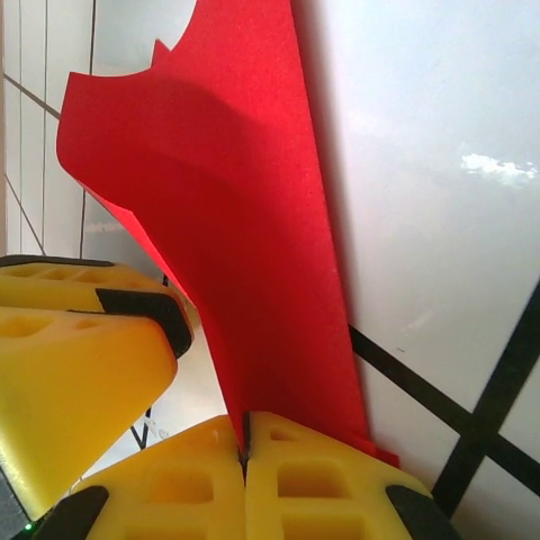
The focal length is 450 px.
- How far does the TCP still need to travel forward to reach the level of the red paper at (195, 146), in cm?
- 4 centimeters
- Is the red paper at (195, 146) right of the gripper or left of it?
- left
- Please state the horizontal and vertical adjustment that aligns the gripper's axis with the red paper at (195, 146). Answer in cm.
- 1 centimeter to the left, then 5 centimeters up
